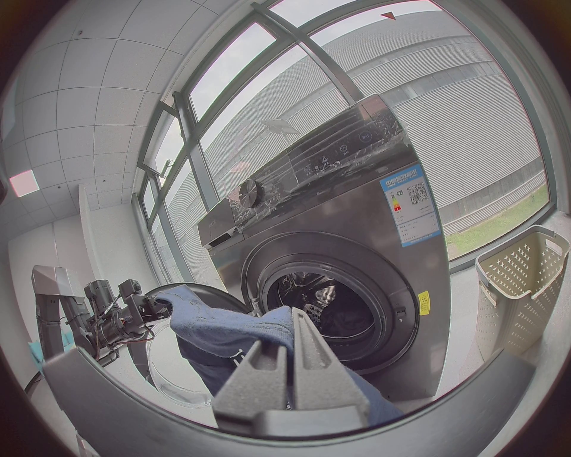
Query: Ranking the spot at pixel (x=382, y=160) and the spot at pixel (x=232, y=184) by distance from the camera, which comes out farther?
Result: the spot at pixel (x=232, y=184)
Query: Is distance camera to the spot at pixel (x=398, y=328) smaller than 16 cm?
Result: no
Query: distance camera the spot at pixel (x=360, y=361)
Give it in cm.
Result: 29.8 cm
